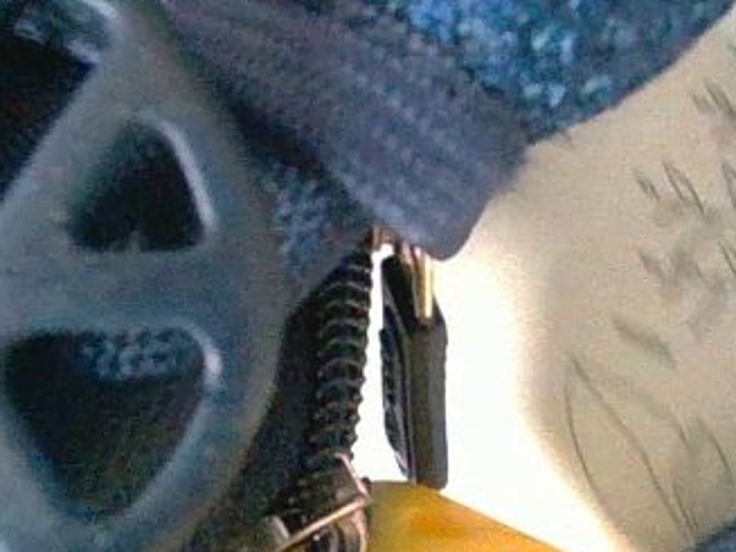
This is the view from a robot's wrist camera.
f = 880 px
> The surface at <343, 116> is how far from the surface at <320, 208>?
6 millimeters
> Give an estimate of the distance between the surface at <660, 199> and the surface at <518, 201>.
19 millimeters
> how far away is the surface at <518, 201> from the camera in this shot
126 millimeters
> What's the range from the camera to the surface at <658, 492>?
122 millimeters
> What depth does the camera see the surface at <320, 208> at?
53 millimeters
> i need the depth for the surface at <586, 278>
124 millimeters
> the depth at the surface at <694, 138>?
119 millimeters
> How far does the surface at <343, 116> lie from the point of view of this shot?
51 millimeters
